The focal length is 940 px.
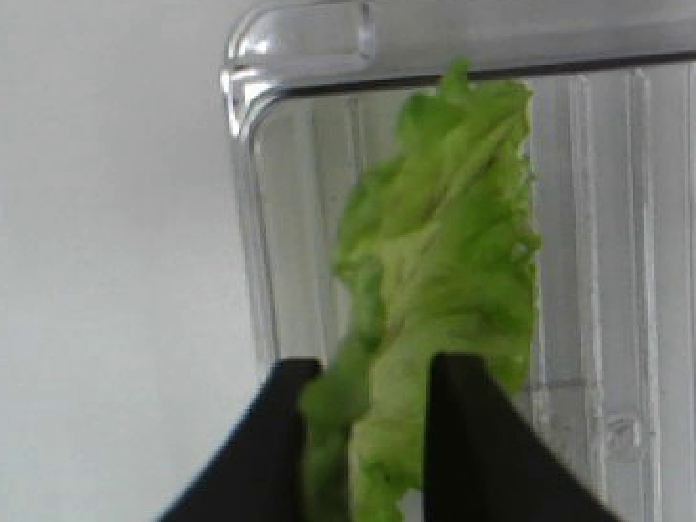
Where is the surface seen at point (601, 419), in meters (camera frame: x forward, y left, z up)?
(0.200, -0.053, -0.033)

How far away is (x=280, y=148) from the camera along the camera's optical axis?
18.1 centimetres

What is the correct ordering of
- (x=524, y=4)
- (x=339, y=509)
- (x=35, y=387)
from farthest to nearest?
(x=35, y=387), (x=524, y=4), (x=339, y=509)

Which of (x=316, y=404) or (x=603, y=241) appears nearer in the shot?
(x=316, y=404)

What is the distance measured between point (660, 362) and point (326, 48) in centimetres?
9.4

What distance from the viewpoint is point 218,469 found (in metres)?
0.092

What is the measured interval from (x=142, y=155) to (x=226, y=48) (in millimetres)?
26

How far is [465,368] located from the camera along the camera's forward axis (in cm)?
11.4

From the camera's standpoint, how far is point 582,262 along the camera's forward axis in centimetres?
18.9

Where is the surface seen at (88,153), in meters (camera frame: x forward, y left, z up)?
(0.181, 0.049, 0.021)

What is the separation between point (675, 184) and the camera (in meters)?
0.185

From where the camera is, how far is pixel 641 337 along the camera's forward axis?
19.4 cm

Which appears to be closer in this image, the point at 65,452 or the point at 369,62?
the point at 369,62

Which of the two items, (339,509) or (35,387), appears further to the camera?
(35,387)

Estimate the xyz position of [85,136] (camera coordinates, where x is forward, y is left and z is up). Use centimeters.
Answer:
(18.0, 5.0, 2.4)

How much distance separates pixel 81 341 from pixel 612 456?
0.112 meters

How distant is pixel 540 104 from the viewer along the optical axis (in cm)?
18.0

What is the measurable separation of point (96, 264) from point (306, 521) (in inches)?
4.16

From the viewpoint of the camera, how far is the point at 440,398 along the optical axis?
0.106 m

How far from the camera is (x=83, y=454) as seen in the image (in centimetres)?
20.0

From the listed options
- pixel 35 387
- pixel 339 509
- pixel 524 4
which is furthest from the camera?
pixel 35 387

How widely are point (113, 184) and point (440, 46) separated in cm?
6.8

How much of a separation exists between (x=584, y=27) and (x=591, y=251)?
0.045m
